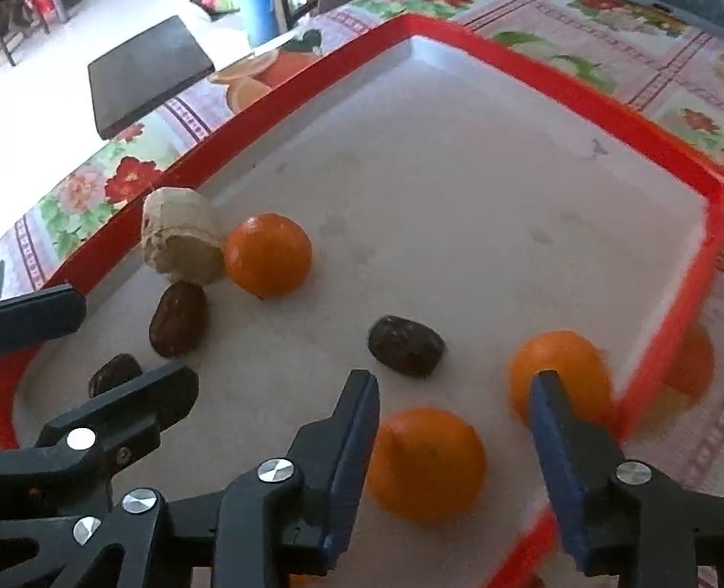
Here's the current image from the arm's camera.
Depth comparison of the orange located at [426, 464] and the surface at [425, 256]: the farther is the surface at [425, 256].
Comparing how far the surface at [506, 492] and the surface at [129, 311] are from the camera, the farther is the surface at [129, 311].
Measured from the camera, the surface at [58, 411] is 17.7 centimetres away.
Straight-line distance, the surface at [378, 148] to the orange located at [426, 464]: 15.3 centimetres.
